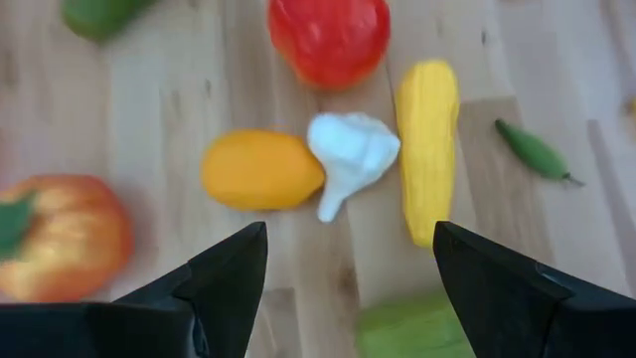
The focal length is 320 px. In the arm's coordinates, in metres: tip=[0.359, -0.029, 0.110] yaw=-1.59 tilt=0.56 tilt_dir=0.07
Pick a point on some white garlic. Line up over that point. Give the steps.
White garlic: at (353, 153)
Spot straight below the gripper: (345, 244)
Offset right in the image ≈ 0.004 m
Offset up in the image ≈ 0.050 m
Image right, in the arm's axes = (cos(yaw), sin(yaw)) = (cos(-1.59), sin(-1.59)) = (-0.019, -1.000)
Image up, in the arm's axes = (-sin(yaw), cos(yaw)) = (1.000, -0.019)
Move = offset right × image right + offset up × image up = 0.004 × (-0.019, -1.000) + 0.050 × (1.000, -0.019) = (0.050, -0.005) m
New position = tip + move = (0.359, -0.029) + (0.050, -0.005) = (0.409, -0.034) m
Distance to move = √(0.050² + (-0.005)²) = 0.050 m
Already lined up (within 0.02 m)? 0.050 ≥ 0.02, so no
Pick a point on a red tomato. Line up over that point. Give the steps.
Red tomato: at (328, 41)
Spot straight below the gripper: (345, 244)
Offset right in the image ≈ -0.009 m
Offset up in the image ≈ 0.117 m
Image right, in the arm's axes = (cos(yaw), sin(yaw)) = (cos(-1.59), sin(-1.59)) = (-0.019, -1.000)
Image up, in the arm's axes = (-sin(yaw), cos(yaw)) = (1.000, -0.019)
Move = offset right × image right + offset up × image up = -0.009 × (-0.019, -1.000) + 0.117 × (1.000, -0.019) = (0.117, 0.007) m
New position = tip + move = (0.359, -0.029) + (0.117, 0.007) = (0.476, -0.022) m
Distance to move = √(0.117² + 0.007²) = 0.117 m
Already lined up (within 0.02 m)? 0.117 ≥ 0.02, so no
